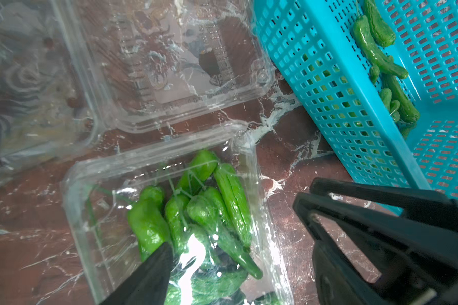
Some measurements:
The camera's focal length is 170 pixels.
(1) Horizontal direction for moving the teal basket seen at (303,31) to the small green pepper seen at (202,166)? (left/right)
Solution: Left
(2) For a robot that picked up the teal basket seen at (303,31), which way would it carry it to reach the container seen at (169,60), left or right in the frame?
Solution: Left
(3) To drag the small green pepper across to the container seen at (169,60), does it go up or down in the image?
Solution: Up
